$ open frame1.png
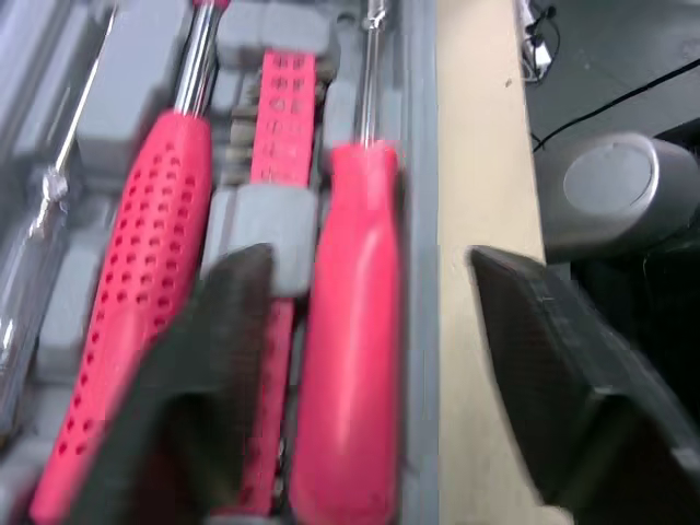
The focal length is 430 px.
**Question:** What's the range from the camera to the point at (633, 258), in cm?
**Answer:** 31.5

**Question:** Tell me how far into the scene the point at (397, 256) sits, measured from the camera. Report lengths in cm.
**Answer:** 10.7

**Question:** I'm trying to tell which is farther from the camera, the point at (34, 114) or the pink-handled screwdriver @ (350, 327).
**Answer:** point at (34, 114)

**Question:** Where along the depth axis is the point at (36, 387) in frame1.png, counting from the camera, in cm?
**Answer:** 9.9

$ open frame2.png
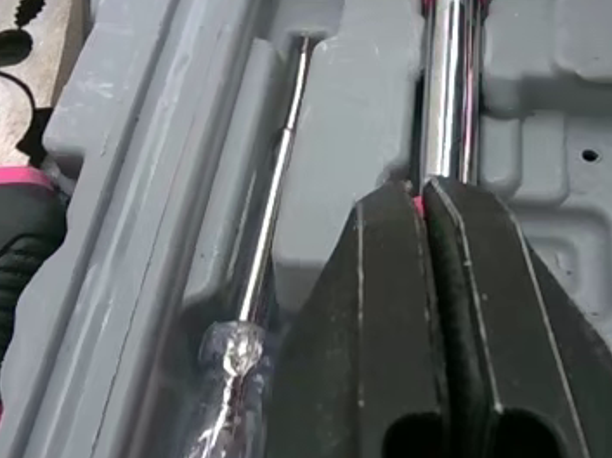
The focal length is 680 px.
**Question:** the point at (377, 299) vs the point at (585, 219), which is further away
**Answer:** point at (585, 219)

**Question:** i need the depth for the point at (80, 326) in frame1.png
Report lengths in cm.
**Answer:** 10.3

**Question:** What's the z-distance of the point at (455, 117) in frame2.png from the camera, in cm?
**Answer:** 11.2

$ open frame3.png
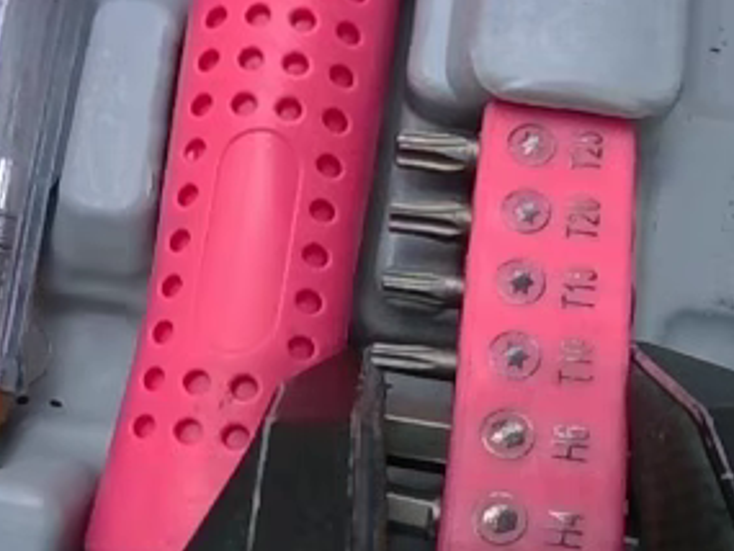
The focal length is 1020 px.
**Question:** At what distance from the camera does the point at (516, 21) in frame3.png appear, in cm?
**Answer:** 10.0

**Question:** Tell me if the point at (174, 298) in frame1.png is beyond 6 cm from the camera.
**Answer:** yes

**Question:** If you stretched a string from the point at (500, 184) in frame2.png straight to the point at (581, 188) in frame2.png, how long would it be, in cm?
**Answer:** 1.4

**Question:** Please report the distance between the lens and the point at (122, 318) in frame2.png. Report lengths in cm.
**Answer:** 9.9

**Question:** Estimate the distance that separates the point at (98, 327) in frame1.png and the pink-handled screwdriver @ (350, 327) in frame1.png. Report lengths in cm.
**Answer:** 5.8

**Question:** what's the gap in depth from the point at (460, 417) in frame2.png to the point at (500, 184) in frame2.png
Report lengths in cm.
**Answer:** 5.0

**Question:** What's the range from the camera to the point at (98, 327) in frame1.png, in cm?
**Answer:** 9.8

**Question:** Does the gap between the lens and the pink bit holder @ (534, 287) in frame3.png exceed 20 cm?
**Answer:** no

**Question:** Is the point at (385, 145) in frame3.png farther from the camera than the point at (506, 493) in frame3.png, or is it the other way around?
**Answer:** point at (385, 145) in frame3.png

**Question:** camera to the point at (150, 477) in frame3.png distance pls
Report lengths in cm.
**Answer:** 9.5

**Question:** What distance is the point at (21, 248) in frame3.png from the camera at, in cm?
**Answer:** 10.7

